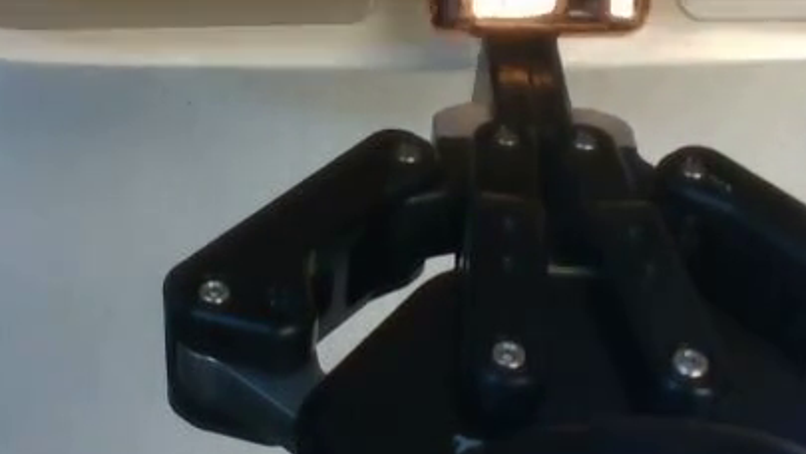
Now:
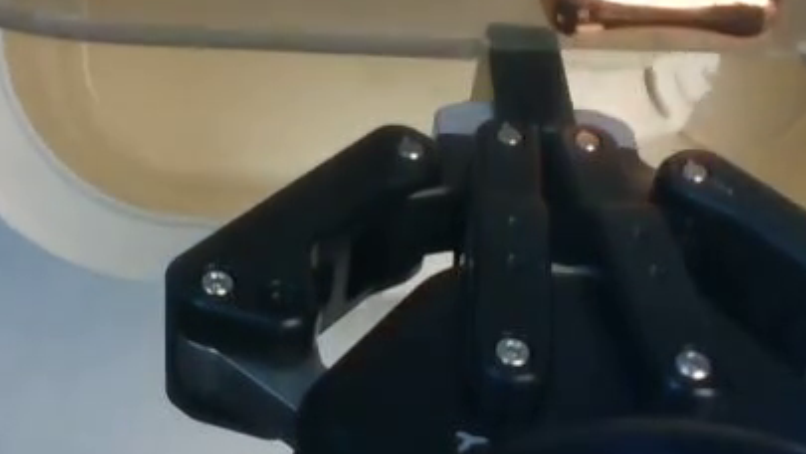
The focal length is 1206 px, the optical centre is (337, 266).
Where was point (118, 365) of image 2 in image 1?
[49, 179]
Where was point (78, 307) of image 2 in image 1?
out of view
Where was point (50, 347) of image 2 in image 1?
out of view
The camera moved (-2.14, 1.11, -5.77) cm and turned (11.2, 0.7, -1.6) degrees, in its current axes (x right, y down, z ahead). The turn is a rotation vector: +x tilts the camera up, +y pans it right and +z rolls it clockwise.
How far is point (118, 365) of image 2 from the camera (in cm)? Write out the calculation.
Match in image 1: (49, 179)
Lens distortion: small
Without the rotation = (49, 179) rotated by (-11.2, -0.7, 1.6) degrees = (31, 407)
Parallax in x = 31 - 118 = -87 px
Pixels from centre = 31 - 337 = -306 px
Depth = (focal length × move right - pixels from centre × move ahead) / parallax = (1206 × (-2.14) - (-306) × (-5.77)) / (-87) = (-2580.84 - 1765.62) / (-87) = -4346.46 / (-87) = 50.0 cm
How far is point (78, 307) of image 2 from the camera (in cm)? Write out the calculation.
Match in image 1: out of view, so can't triangulate
Depth ≈ 49.8 cm
